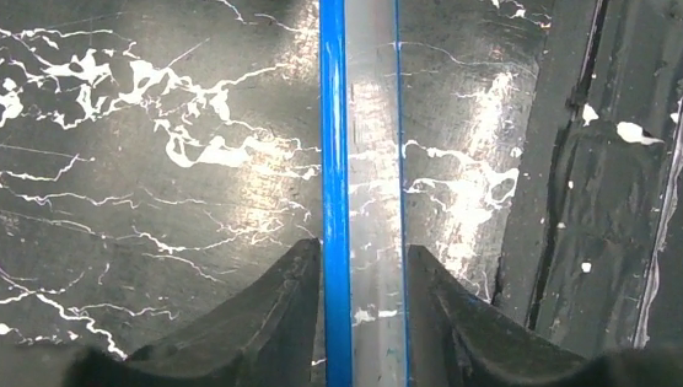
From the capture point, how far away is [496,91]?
13.01 inches

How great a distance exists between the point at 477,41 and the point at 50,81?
0.27 meters

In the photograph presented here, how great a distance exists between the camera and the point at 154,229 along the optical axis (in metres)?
0.33

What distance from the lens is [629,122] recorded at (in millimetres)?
331

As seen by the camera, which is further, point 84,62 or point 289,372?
point 84,62

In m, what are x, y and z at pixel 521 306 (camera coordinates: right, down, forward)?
(0.113, 0.070, 0.327)

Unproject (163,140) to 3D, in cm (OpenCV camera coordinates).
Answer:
(-10.9, -3.3, 33.1)

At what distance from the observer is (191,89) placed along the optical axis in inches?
13.10

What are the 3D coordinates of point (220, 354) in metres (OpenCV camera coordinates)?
(-0.016, 0.021, 0.070)

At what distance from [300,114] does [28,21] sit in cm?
17.9

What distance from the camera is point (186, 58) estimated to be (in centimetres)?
33.4

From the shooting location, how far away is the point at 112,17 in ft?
1.10

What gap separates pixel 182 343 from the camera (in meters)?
0.08

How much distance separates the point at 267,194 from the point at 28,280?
0.15 meters

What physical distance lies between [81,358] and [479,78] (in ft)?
1.07

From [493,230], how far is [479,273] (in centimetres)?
2.8

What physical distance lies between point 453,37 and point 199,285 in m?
0.22

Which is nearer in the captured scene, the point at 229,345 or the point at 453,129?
the point at 229,345

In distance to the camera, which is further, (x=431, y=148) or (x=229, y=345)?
(x=431, y=148)

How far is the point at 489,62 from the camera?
0.33 meters

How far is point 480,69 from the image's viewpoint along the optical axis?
1.087 feet
